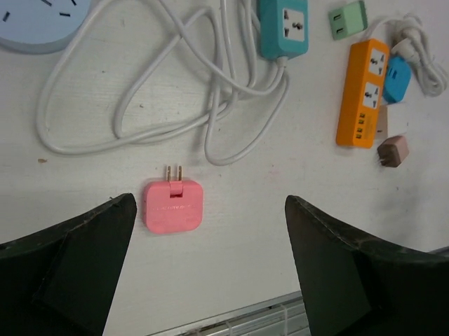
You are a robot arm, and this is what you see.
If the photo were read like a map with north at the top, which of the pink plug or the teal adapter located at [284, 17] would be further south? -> The pink plug
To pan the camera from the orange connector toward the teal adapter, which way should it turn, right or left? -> Left
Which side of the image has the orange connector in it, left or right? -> Right
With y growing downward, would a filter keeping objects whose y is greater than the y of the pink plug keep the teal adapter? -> No
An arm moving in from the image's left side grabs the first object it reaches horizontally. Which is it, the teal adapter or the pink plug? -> The pink plug
